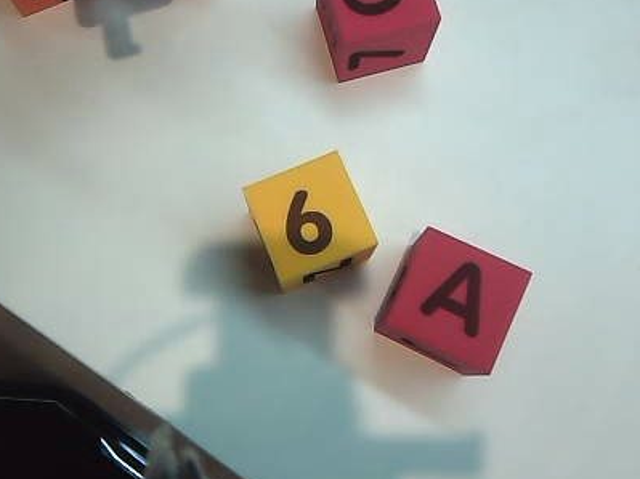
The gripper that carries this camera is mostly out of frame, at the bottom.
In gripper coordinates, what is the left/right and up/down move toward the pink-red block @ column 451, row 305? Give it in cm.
Right by 9.8 cm and down by 13.5 cm.
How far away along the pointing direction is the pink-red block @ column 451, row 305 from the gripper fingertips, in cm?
19.5 cm.
